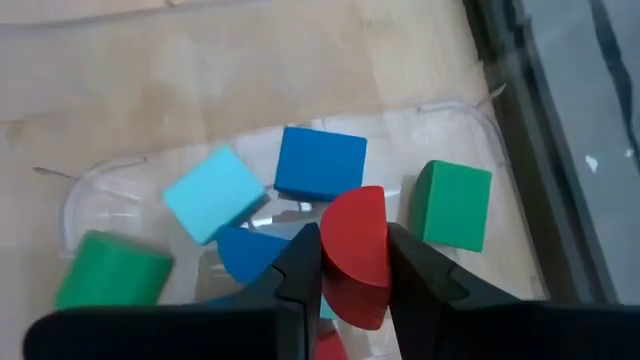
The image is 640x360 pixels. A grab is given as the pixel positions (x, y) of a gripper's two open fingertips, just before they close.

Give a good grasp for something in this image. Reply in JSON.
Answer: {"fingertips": [[391, 197], [488, 219]]}

